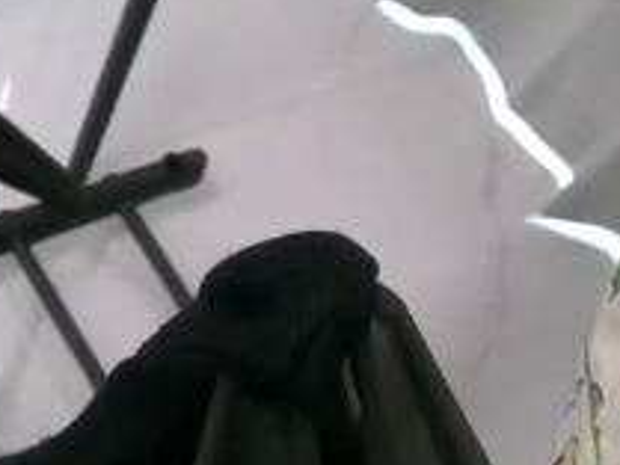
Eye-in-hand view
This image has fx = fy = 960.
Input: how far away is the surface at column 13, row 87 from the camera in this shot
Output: 118 cm
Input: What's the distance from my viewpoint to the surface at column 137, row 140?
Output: 122 cm
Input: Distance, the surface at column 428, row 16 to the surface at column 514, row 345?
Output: 56 cm
